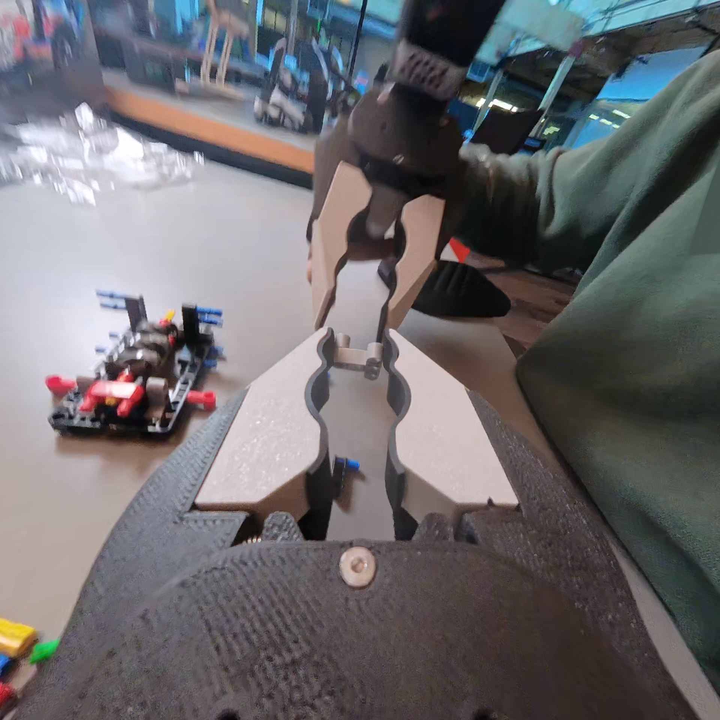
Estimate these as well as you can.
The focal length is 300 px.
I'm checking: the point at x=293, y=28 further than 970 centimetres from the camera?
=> No.
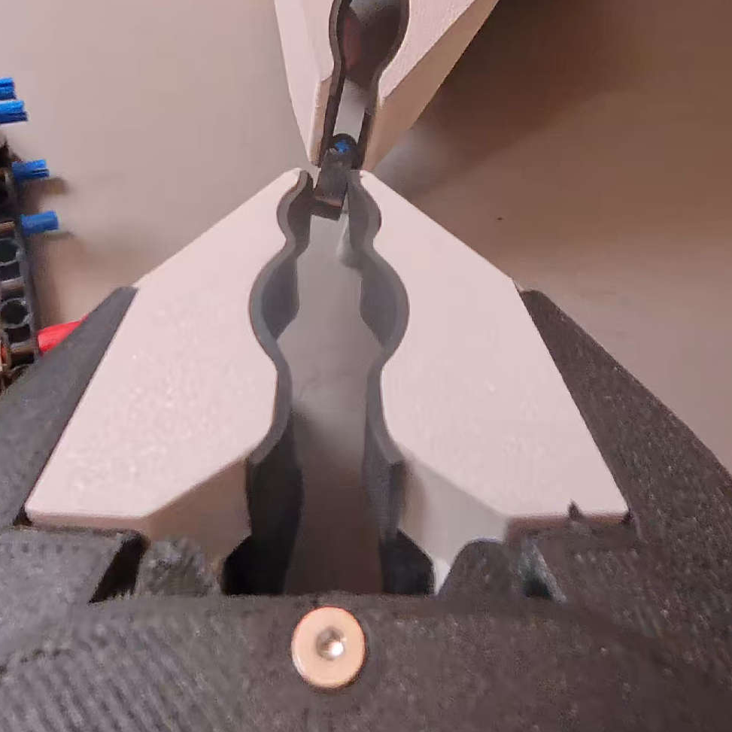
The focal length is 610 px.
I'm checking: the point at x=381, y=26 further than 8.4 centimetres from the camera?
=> Yes.
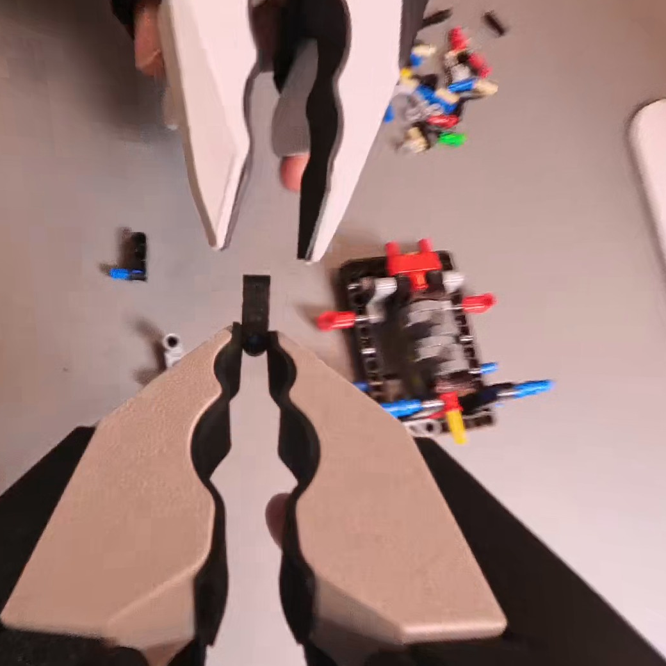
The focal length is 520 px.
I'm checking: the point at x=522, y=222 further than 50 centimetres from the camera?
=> No.
